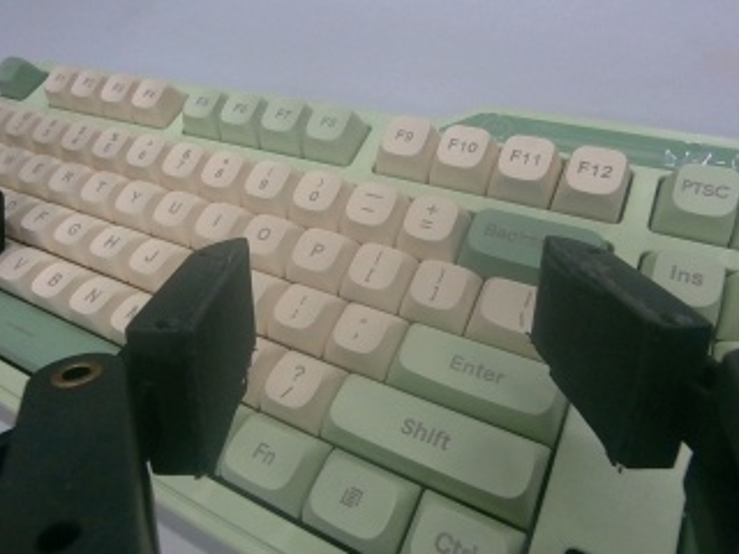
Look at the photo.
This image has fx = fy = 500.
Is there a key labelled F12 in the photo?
Yes, there is.
Give me the depth of the Enter key @ (476, 372). Give it in inches. Answer in JSON.
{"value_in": 4.7}
From point (252, 33), how far is the Enter key @ (476, 372)? Give it in inches. Answer in JSON.
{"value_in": 10.3}
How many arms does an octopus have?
Eight arms.
what depth is point (633, 215) at
Give it in inches. Answer in JSON.
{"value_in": 5.4}
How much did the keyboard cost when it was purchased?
The photo does not show what the keyboard cost.
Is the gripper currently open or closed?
The gripper is open.
Checking: how far is the Shift key @ (430, 435) from point (437, 527)? Give it in inches. Answer in JSON.
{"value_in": 0.7}
